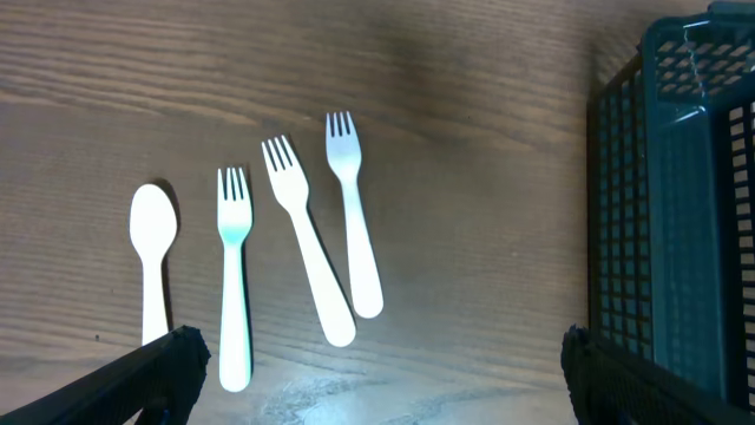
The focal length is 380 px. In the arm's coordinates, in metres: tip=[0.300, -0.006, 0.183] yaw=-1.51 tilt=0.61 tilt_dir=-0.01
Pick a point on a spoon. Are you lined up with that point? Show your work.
Spoon: at (155, 255)
Where the gripper would land if lowered vertically: (367, 298)
Offset right in the image ≈ -0.157 m
Offset up in the image ≈ 0.030 m
Image right, in the arm's axes = (cos(yaw), sin(yaw)) = (cos(-1.51), sin(-1.51)) = (0.061, -0.998)
Image up, in the arm's axes = (-sin(yaw), cos(yaw)) = (0.998, 0.061)
Move = offset right * image right + offset up * image up = -0.157 * (0.061, -0.998) + 0.030 * (0.998, 0.061) = (0.020, 0.159) m
Goal = tip + move = (0.300, -0.006) + (0.020, 0.159) = (0.320, 0.153) m
Length of the move = sqrt(0.020^2 + 0.159^2) = 0.160 m
Lined up (within 0.02 m)? 0.160 >= 0.02, so no
